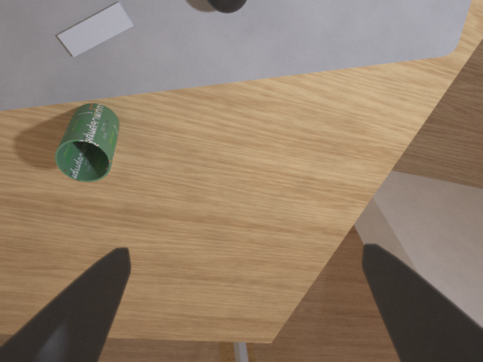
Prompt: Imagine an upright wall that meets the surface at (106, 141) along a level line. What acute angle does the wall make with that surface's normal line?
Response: about 90 degrees

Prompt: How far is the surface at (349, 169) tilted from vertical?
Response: about 90 degrees

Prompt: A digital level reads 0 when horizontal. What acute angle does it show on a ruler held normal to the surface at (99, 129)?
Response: about 0 degrees

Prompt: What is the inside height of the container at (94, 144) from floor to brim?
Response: about 2.7 inches

